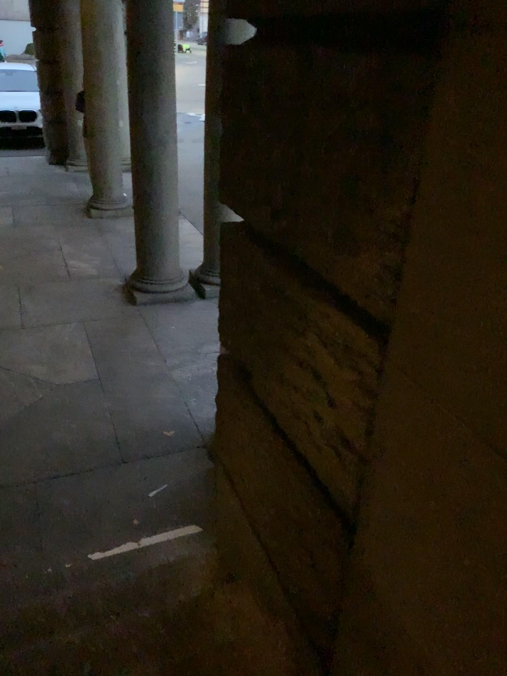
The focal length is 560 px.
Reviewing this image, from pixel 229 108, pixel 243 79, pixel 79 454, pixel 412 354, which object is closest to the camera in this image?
pixel 412 354

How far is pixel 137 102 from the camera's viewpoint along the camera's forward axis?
4.76 m

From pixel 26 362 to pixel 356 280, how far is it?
12.2 ft

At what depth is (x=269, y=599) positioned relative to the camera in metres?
1.90

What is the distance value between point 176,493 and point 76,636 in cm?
122

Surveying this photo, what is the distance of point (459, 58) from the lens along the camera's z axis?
0.73 metres

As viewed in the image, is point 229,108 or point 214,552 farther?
point 214,552

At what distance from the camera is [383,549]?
107 cm

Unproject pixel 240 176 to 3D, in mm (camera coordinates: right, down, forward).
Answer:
(-35, -438, 1594)

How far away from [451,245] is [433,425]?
0.93 ft

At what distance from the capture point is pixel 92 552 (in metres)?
2.57

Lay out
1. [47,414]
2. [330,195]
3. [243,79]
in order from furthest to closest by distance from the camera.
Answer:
[47,414] → [243,79] → [330,195]

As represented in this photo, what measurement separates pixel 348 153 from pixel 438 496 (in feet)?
2.10

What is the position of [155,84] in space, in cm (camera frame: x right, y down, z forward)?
(-82, -208, 472)

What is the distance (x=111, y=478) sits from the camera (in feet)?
10.4

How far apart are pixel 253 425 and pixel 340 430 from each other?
1.85ft

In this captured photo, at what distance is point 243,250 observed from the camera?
1703 millimetres

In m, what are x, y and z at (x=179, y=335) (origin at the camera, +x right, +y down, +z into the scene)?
(-0.62, 0.04, 4.72)

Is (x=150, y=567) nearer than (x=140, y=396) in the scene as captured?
Yes

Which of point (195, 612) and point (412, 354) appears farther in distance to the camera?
point (195, 612)

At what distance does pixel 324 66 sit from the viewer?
112 cm

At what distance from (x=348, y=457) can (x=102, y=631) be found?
1197 millimetres

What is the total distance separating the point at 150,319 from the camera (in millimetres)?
4973
